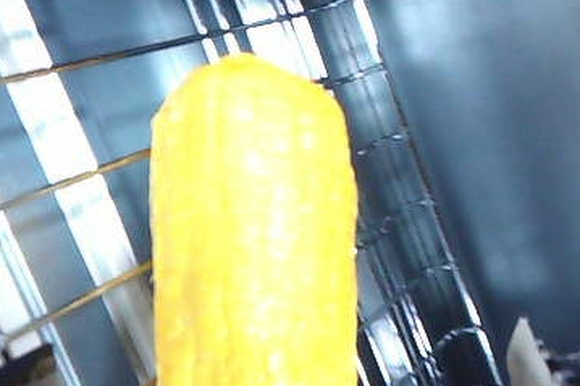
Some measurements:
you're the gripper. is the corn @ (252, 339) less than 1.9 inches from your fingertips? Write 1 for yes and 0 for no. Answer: 1
